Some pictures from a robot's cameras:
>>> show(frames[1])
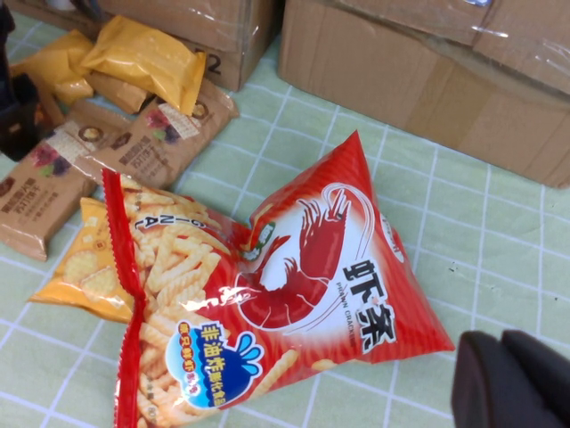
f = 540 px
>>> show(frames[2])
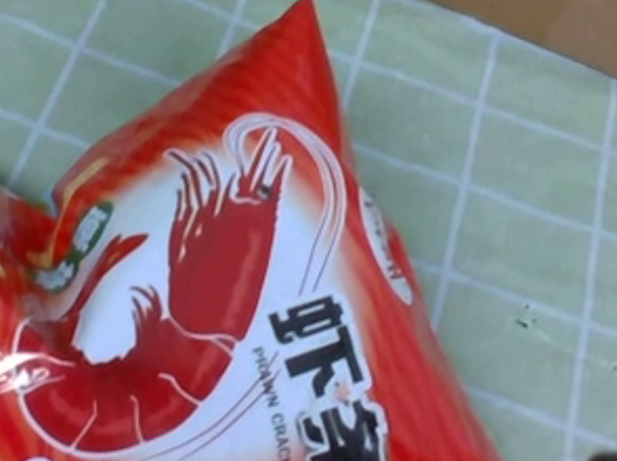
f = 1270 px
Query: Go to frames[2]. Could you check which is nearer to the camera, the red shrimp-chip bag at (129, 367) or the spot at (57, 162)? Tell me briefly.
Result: Should be the red shrimp-chip bag at (129, 367).
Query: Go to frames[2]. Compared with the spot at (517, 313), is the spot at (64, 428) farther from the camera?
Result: No
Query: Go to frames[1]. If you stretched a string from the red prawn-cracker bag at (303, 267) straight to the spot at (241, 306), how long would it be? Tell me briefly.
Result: Straight line: 4.3 cm.
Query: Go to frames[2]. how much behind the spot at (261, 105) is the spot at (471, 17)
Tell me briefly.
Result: About 15.5 cm further away.
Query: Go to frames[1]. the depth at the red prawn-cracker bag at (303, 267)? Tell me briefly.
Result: Around 31.4 cm.
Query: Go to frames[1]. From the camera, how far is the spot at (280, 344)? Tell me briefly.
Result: I'd say 30.5 cm.
